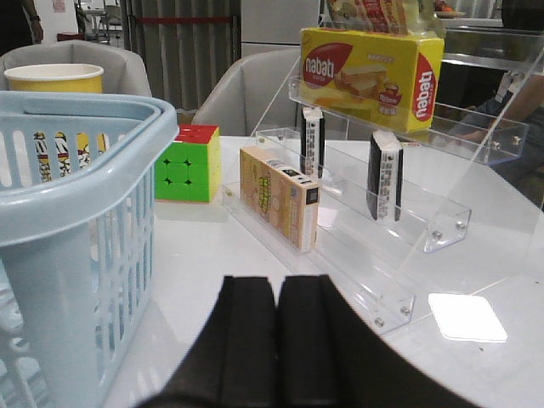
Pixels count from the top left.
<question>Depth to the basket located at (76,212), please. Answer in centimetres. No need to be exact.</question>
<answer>20 centimetres</answer>
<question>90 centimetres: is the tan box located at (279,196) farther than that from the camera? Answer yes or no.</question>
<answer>No</answer>
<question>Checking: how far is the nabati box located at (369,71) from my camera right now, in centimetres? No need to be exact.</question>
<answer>46 centimetres</answer>
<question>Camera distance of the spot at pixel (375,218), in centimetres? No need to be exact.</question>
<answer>41 centimetres</answer>
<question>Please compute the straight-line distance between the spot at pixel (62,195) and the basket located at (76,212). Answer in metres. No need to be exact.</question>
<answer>0.01 metres</answer>
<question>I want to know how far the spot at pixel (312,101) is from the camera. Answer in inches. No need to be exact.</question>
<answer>22 inches</answer>
